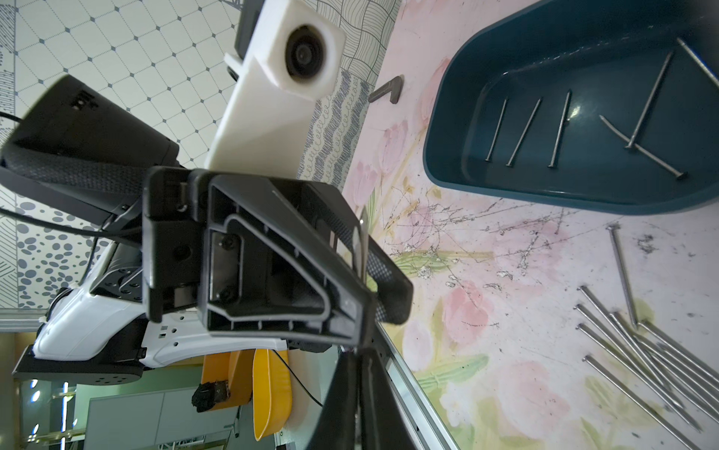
Input: For this image, is the camera closer to pixel (562, 282) or not, when compared with the desktop at (505, 273)?
Output: yes
Input: What's the 3D distance pixel (224, 285) to the desktop at (505, 273)? No need to be exact. Tell me briefly.
Output: Around 28 centimetres.
Input: From this vantage point, how far off is the box at (448, 117)? No need to be exact. Tell me briefly.
Output: 32 centimetres from the camera.
Input: Between the nail at (364, 237) and pixel (485, 175), what's closest to the camera? Tell me briefly.
Output: That would be the nail at (364, 237).
Input: How far does the camera sit from pixel (510, 185)? No need to be exact. Tell me briefly.
Output: Its depth is about 28 centimetres.
